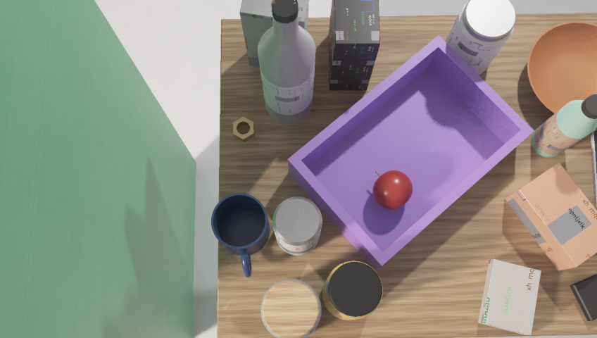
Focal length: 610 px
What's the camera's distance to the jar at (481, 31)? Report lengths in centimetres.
About 85.1 cm.
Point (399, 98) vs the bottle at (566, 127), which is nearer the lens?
The bottle at (566, 127).
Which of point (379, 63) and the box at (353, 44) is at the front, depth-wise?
The box at (353, 44).
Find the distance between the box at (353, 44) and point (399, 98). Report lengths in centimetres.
About 18.7 cm.
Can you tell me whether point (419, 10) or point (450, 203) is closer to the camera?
Point (450, 203).
